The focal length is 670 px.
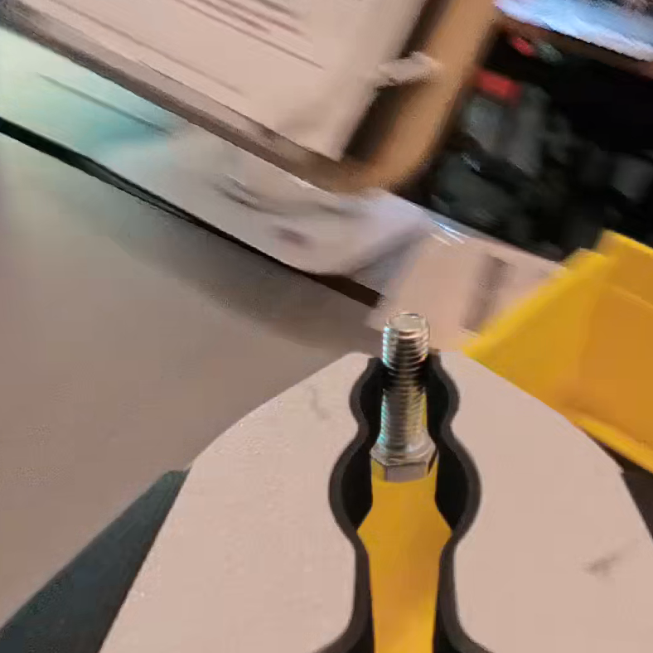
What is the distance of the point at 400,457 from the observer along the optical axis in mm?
147

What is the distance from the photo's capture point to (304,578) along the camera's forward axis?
76 mm

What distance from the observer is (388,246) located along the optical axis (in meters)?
0.516

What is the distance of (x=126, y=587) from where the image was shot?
0.077 metres

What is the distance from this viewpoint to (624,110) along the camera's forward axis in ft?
5.075

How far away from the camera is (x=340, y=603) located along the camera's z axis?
2.85 inches
